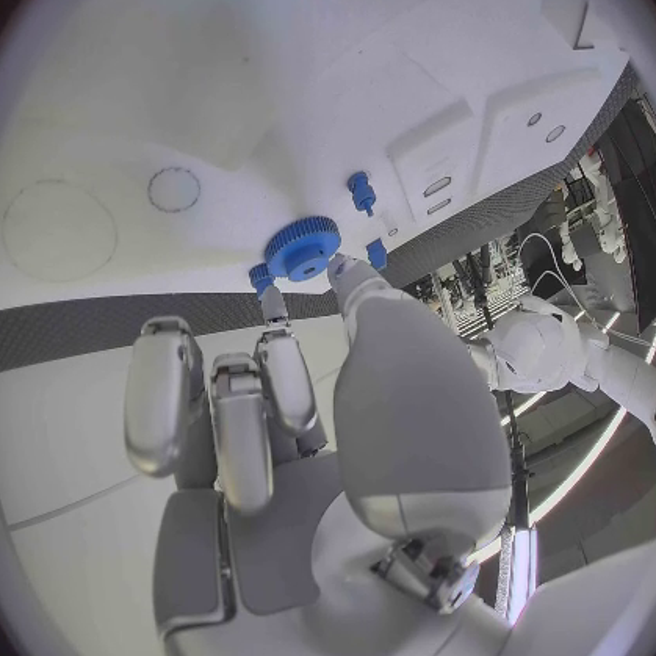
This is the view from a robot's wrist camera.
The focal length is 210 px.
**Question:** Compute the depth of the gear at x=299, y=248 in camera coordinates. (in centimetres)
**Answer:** approx. 14.9 centimetres

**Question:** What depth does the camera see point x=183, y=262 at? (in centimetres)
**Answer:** approx. 12.1 centimetres

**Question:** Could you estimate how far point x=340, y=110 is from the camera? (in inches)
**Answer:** approx. 2.9 inches

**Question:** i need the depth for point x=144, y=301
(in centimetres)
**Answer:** approx. 14.7 centimetres

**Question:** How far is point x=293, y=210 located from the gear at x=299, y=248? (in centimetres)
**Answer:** approx. 2.6 centimetres

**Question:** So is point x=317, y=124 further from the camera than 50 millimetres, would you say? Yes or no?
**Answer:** yes

